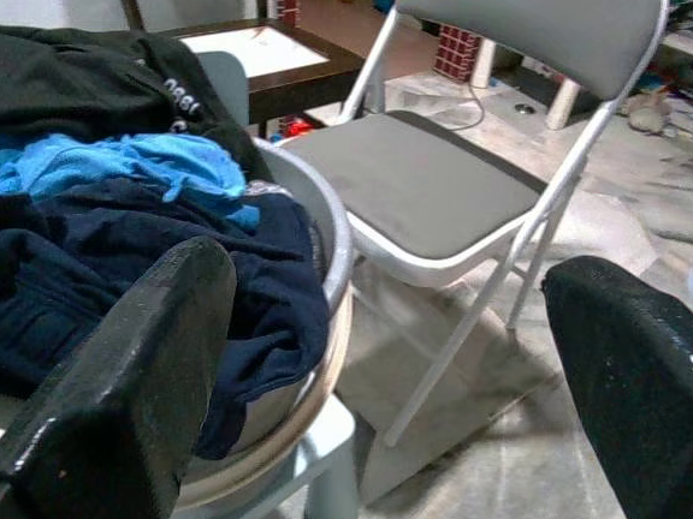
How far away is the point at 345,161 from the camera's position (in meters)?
0.82

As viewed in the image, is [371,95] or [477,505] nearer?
[477,505]

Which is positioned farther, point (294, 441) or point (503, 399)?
point (503, 399)

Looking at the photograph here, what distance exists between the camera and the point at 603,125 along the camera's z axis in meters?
0.69

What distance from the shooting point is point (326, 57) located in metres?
1.09

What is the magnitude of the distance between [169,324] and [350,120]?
90.5 cm

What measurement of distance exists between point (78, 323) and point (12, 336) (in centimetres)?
3.1

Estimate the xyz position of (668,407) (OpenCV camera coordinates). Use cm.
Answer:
(4.3, 2.0, 6.5)

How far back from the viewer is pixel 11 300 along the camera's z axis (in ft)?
0.87

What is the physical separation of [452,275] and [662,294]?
2.003ft

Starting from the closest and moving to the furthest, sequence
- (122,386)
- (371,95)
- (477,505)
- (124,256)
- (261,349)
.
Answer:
1. (122,386)
2. (261,349)
3. (124,256)
4. (477,505)
5. (371,95)

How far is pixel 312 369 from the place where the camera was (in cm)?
27.4

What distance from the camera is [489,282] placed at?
2.602 ft

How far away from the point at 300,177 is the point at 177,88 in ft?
0.48

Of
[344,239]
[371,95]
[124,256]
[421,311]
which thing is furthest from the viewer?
[421,311]

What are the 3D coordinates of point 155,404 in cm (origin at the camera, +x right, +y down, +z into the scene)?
(-2.6, 2.0, 6.6)

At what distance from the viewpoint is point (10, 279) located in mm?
272

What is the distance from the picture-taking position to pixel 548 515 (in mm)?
847

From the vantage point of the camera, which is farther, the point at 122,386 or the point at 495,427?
the point at 495,427

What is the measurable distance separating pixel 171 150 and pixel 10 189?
118 mm

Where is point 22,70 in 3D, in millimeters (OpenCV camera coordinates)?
(-248, -145, 377)

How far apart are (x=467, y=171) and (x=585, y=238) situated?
2.483 ft

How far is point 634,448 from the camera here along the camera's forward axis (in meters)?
0.07
